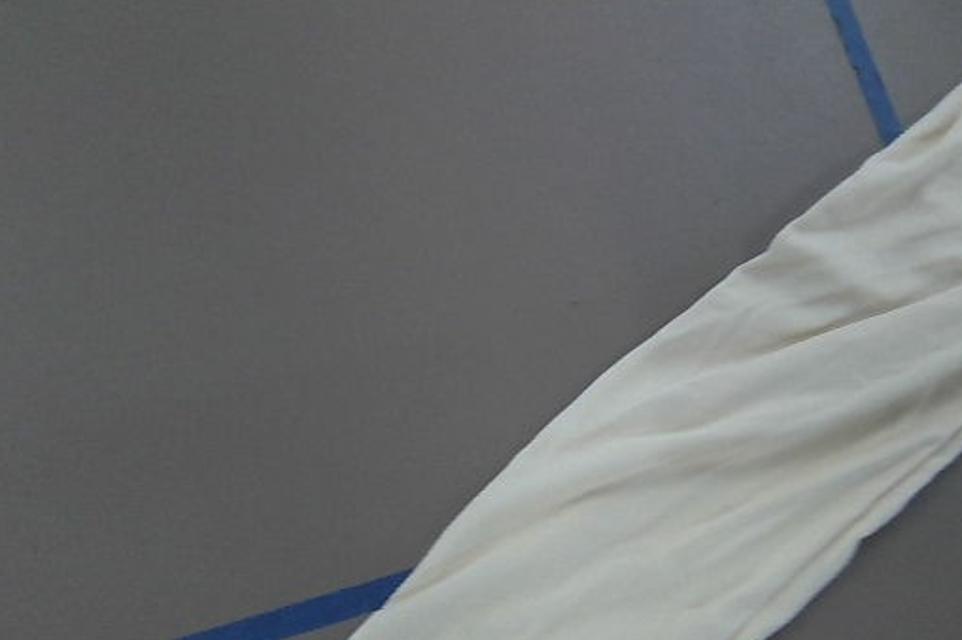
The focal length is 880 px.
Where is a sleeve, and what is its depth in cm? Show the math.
Position in the image: (687, 505)
Edge pixels: (710, 292), (910, 495)
Apparent size = sqrt((910 - 710)^2 + (495 - 292)^2) = 285 px
Real size ≈ 10.2 cm
Distance = focal length * real size / apparent size = 880 * 10.2 / 285 = 31.5 cm
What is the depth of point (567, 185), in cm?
32.4
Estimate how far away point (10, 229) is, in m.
0.30
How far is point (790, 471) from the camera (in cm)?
30.9
